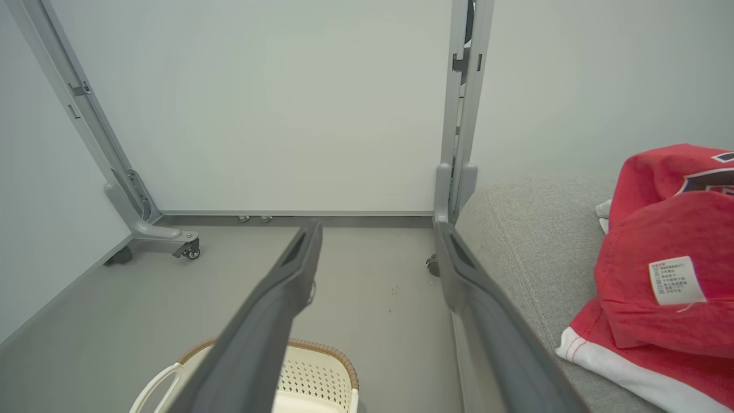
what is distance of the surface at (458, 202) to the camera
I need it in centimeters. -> Its depth is about 81.1 cm.
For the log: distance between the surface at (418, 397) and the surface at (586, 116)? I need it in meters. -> They're about 0.730 m apart.
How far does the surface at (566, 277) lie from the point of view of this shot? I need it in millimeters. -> It's 284 mm away.
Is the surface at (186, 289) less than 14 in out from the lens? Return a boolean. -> False
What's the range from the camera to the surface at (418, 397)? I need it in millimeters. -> The depth is 506 mm.
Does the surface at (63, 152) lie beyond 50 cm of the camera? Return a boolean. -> True
